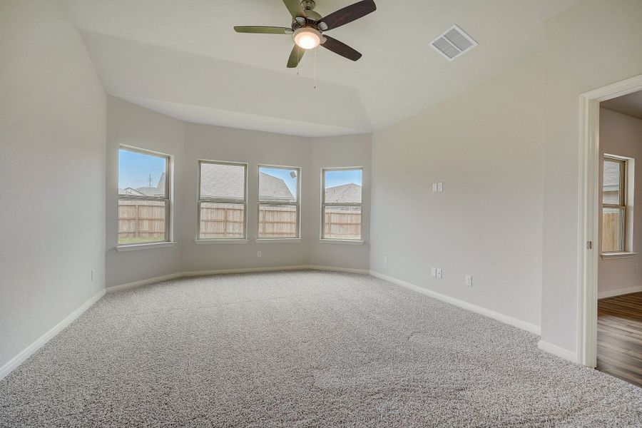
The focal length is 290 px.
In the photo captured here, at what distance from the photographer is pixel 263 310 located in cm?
337

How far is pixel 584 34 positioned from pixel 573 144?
2.68 ft

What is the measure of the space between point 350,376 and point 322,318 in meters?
1.17

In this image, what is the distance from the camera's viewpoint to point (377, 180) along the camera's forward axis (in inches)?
207

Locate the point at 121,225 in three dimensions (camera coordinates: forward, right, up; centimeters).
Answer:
(417, -283, -16)

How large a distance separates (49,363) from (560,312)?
12.8ft

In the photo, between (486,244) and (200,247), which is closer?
(486,244)

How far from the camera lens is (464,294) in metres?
3.58

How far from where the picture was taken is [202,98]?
4.11 m

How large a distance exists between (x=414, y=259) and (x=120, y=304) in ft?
12.8

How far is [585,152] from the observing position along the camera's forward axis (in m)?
2.19

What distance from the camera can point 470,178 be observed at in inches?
138

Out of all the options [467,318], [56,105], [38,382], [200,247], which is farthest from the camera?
[200,247]

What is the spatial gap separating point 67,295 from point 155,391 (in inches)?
73.2

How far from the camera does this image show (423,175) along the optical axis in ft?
13.9

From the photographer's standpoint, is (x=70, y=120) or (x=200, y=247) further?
(x=200, y=247)

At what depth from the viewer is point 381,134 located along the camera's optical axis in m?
5.18

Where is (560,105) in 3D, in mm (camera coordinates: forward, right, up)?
(2363, 1925, 869)

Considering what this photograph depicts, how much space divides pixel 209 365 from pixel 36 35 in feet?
9.40

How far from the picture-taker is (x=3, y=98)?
194 cm

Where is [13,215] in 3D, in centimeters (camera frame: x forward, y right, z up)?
(206, -215, -1)

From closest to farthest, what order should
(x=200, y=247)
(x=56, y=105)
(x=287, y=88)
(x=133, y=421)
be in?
1. (x=133, y=421)
2. (x=56, y=105)
3. (x=287, y=88)
4. (x=200, y=247)
